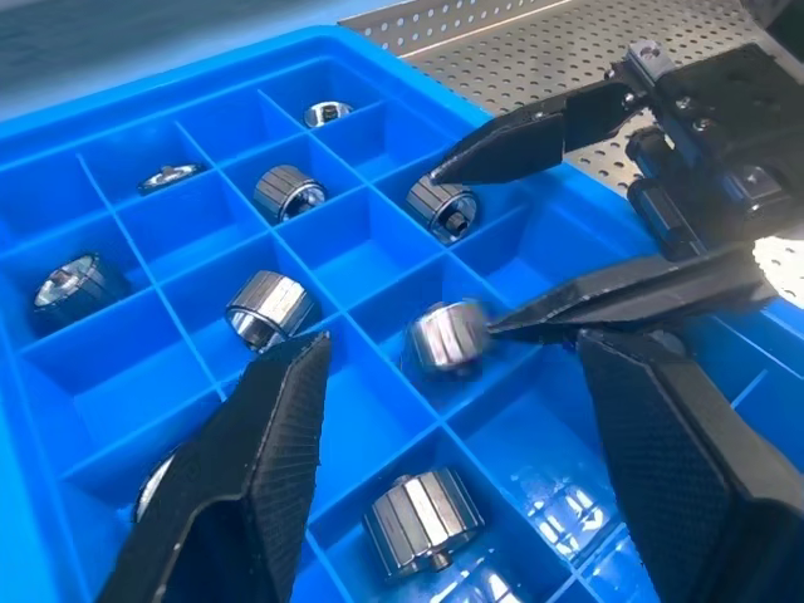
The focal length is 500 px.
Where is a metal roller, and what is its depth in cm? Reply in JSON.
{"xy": [271, 308], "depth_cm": 19.0}
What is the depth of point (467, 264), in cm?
21.9
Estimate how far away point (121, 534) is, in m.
0.16
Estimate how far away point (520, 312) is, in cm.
15.2
